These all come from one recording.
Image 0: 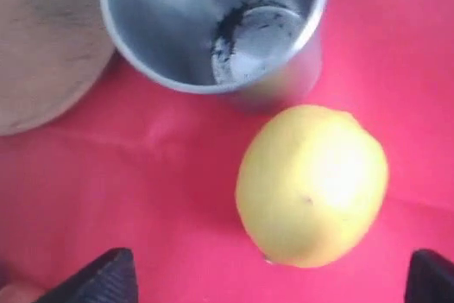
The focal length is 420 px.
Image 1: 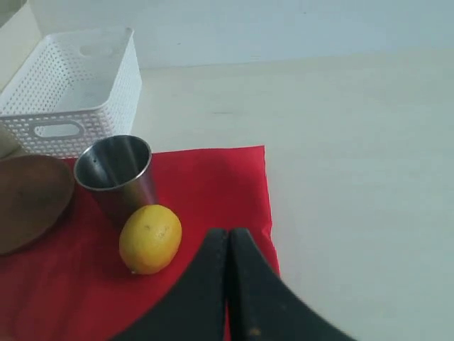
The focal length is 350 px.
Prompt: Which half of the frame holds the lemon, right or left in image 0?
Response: right

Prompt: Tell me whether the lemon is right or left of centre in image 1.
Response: left

